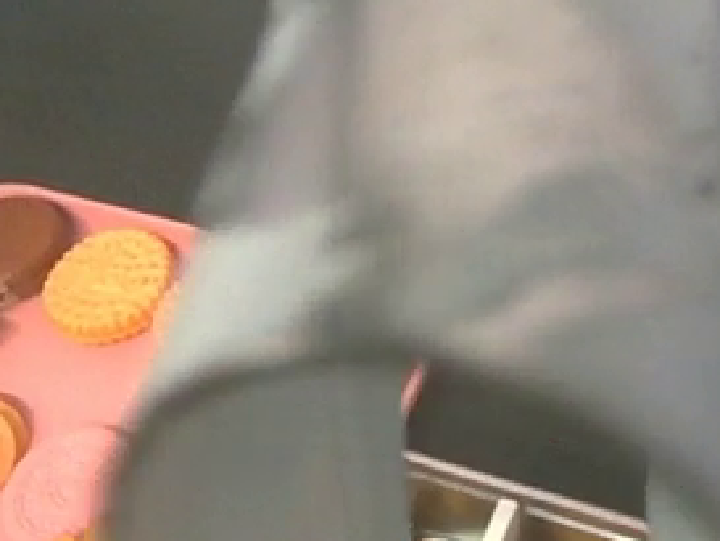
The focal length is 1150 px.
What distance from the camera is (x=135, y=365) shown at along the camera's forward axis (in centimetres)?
41.9

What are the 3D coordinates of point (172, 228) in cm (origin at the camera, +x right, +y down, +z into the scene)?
(-6.9, -1.7, 44.6)

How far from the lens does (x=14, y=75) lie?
21.46 inches

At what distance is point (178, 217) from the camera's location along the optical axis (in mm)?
465

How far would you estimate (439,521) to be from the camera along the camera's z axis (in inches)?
13.02

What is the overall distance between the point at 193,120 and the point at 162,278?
0.325ft

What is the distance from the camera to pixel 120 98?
1.703ft

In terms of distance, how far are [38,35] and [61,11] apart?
0.019 meters

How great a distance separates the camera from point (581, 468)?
36.2 centimetres

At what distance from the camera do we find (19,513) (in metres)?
0.387

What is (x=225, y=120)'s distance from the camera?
1.629ft

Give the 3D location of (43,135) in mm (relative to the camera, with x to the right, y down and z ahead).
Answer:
(-135, -59, 513)

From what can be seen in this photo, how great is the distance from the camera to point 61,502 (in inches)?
15.15

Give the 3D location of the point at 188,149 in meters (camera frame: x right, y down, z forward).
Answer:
(-0.070, -0.052, 0.490)
